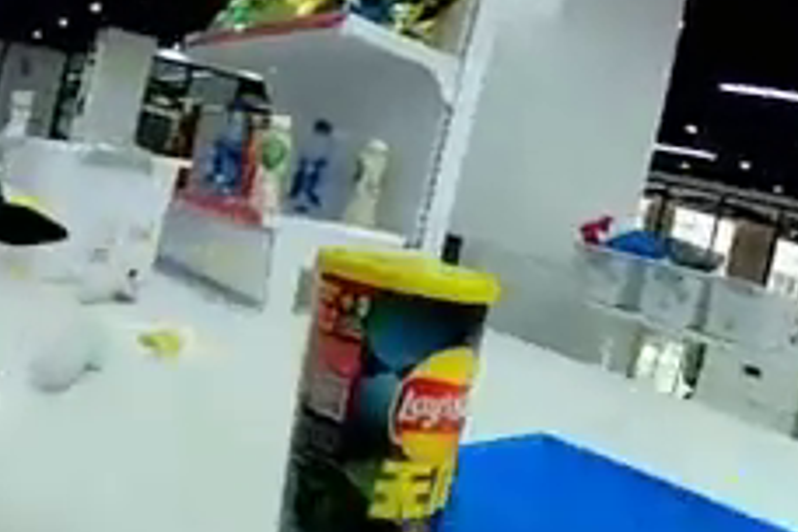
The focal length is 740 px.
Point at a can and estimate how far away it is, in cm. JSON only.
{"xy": [393, 351], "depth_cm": 24.8}
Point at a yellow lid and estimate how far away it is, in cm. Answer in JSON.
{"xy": [393, 267], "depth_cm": 24.8}
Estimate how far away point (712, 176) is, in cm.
587.4
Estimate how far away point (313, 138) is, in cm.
157.2
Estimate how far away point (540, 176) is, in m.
3.22
